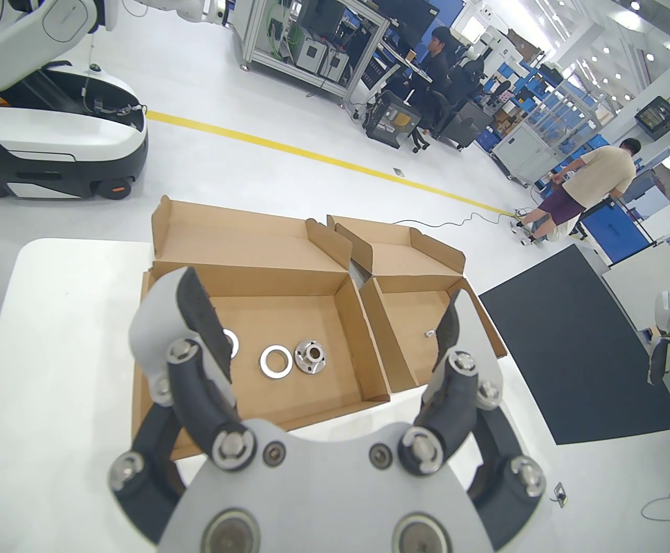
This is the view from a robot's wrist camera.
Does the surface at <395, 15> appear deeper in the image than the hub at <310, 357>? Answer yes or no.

Yes

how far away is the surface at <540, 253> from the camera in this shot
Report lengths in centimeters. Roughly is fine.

367

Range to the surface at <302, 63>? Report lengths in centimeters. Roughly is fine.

244

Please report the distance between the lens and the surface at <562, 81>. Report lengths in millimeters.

4424

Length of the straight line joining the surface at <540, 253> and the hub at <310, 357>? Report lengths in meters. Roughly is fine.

4.68

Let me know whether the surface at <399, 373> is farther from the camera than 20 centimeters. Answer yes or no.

Yes

